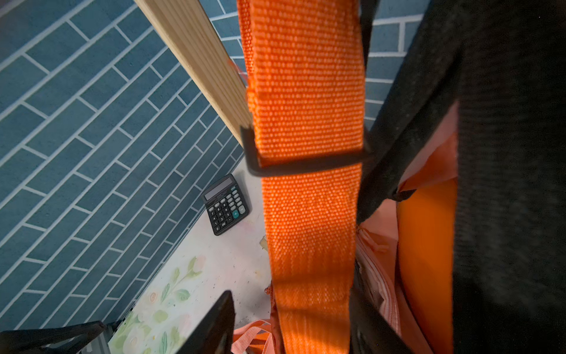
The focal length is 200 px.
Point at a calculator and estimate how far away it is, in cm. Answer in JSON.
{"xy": [223, 196], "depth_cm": 59.3}
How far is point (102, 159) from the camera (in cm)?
45.4
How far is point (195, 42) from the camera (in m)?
0.19
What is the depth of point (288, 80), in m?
0.06
